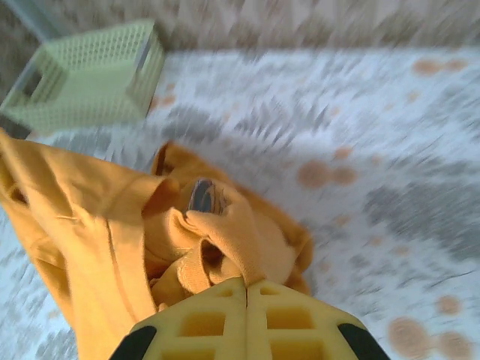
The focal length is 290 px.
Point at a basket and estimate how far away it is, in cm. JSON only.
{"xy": [94, 78], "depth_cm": 68.7}
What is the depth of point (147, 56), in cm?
57.3
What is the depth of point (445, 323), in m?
0.294
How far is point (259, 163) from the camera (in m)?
0.452
